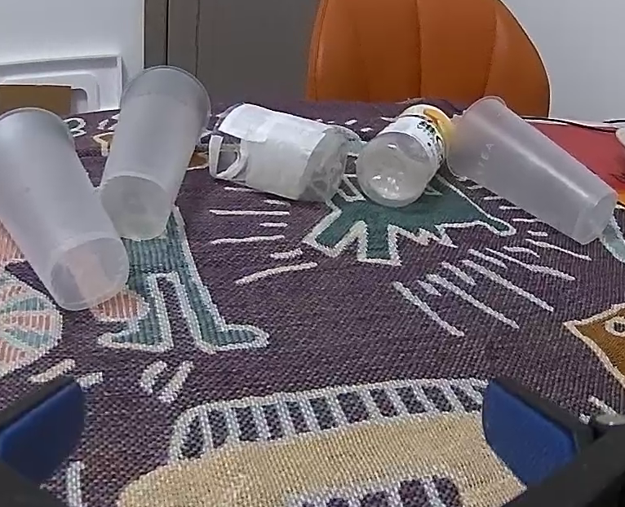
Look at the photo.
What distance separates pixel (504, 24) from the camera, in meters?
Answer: Approximately 1.04 m.
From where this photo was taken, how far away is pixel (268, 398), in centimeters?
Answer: It's roughly 31 cm from the lens.
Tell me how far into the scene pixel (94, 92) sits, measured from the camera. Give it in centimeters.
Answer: It's about 173 cm away.
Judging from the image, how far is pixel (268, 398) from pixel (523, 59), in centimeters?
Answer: About 93 cm, straight-line.
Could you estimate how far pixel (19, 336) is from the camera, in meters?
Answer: I'd say 0.32 m.
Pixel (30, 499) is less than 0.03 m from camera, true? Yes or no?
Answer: no
